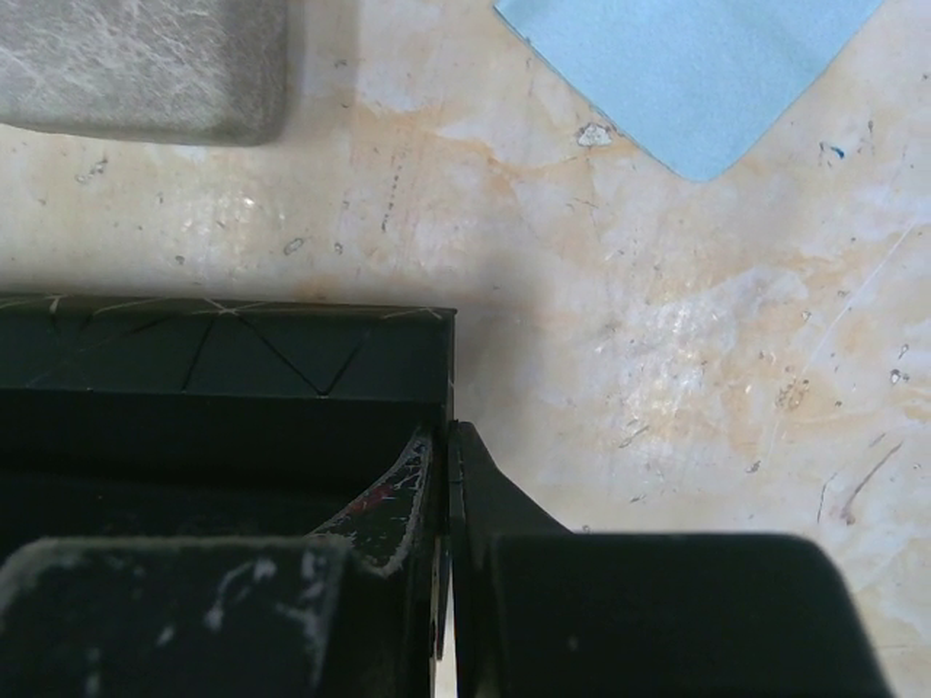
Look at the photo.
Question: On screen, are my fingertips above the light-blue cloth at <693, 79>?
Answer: No.

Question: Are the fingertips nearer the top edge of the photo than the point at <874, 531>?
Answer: Yes.

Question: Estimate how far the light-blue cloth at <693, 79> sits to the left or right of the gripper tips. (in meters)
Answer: Looks like 0.059m right.

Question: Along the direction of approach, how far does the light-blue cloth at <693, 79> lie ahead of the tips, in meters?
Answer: 0.059m more.

